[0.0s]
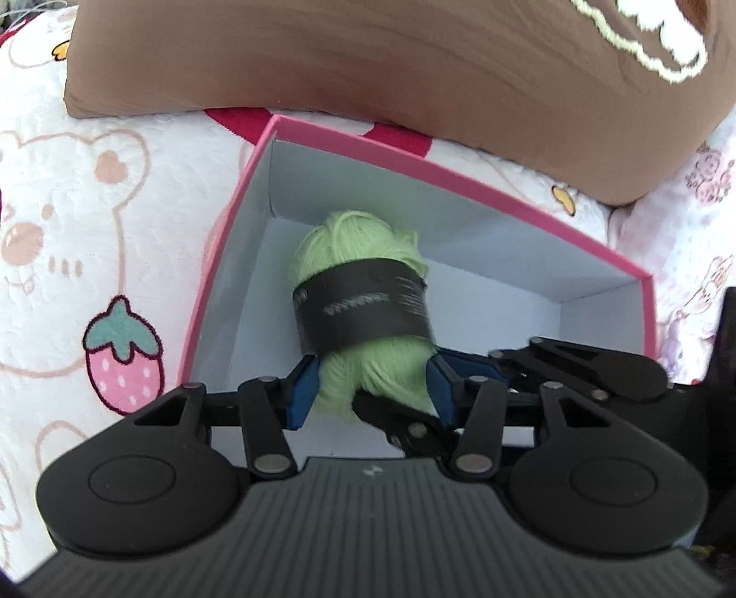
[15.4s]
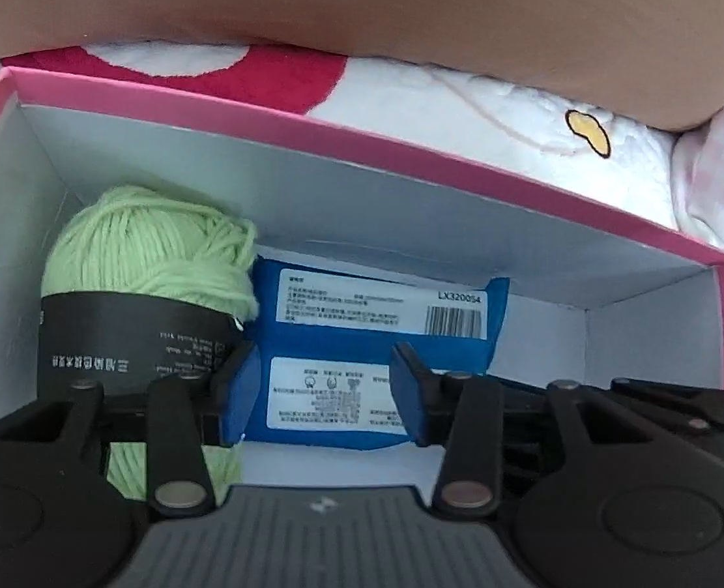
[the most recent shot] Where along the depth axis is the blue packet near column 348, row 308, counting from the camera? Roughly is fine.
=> The depth is 20 centimeters.
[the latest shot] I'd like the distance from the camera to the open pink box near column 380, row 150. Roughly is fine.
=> Somewhere near 13 centimeters.
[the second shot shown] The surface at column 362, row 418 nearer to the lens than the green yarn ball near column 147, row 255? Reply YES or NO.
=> NO
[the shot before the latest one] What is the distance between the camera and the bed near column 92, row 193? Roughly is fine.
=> 19 centimeters from the camera.
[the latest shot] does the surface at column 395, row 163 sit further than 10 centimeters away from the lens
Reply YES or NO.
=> YES
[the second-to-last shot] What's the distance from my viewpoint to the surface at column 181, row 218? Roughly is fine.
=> I'd estimate 21 centimeters.
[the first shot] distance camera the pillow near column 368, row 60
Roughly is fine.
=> 20 centimeters from the camera.
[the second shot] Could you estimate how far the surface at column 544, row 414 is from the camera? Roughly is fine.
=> I'd say 9 centimeters.
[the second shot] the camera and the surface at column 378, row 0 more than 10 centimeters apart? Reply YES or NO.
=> YES
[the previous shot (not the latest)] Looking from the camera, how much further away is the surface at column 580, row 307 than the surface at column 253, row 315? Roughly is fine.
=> 6 centimeters.
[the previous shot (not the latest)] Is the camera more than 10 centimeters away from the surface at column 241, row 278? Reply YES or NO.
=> YES
